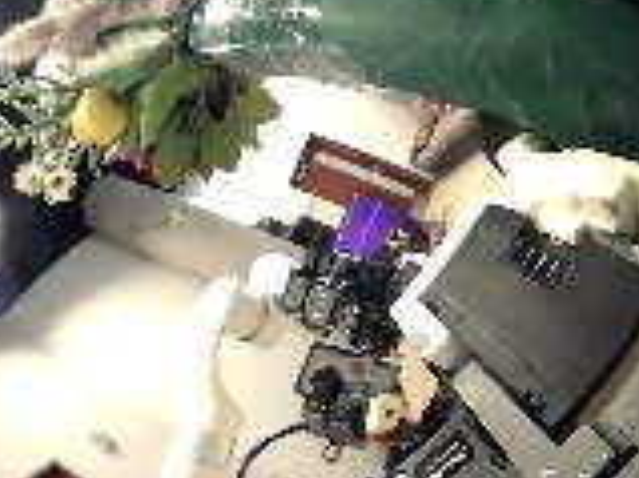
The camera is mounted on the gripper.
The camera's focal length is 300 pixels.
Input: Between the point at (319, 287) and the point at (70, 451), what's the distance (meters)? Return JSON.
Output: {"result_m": 2.05}
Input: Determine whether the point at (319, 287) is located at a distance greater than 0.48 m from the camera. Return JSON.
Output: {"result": false}
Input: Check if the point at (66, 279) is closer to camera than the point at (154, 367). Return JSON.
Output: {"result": false}
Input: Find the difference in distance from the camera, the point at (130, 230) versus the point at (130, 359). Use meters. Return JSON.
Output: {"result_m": 0.70}
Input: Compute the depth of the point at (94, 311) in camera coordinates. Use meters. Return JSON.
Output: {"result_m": 2.06}
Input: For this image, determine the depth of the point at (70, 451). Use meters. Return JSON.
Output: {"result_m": 1.14}
